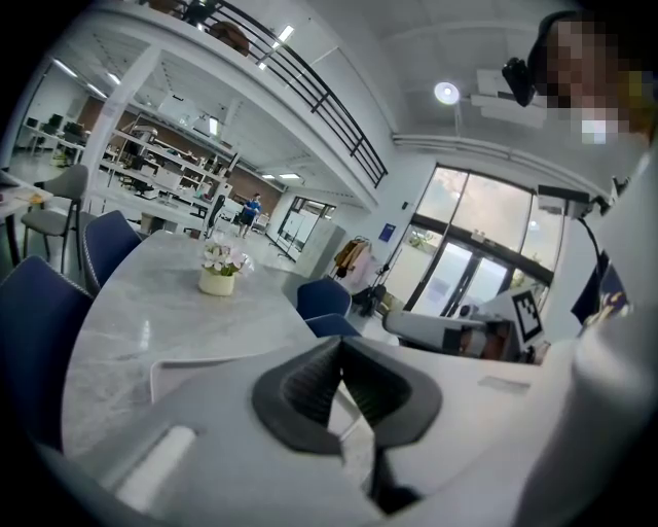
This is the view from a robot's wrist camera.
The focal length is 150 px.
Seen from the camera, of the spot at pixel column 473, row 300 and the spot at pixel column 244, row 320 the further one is the spot at pixel column 473, row 300.
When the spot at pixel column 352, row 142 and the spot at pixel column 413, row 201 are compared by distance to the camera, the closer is the spot at pixel column 352, row 142.
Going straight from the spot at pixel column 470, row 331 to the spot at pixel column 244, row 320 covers 1.8 ft.
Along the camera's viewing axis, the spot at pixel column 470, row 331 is 0.3 ft out.
